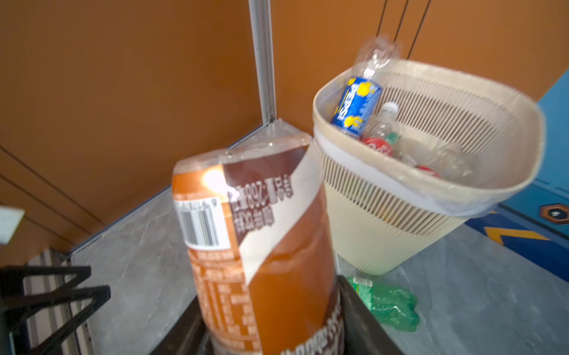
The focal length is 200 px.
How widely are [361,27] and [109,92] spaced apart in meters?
0.562

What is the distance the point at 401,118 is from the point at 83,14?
621 mm

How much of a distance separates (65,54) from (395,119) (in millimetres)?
639

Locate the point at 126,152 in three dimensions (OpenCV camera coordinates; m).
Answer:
(-0.386, -0.047, 0.510)

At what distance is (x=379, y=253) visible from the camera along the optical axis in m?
0.316

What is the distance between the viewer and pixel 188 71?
20.83 inches

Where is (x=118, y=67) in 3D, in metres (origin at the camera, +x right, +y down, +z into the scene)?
(-0.340, -0.209, 0.428)

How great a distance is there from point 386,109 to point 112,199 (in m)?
0.705

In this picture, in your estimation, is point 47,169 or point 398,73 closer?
point 398,73

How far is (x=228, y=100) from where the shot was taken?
2.150 feet

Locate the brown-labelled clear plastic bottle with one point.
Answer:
(270, 261)

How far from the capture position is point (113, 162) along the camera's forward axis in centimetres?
50.0

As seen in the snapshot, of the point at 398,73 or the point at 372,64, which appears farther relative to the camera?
the point at 398,73

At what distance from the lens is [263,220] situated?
56 millimetres

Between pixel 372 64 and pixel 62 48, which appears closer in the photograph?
pixel 372 64

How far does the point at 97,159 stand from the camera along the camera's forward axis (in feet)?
1.554

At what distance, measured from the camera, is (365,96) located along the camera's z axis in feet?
1.043

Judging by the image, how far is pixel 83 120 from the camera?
16.69 inches
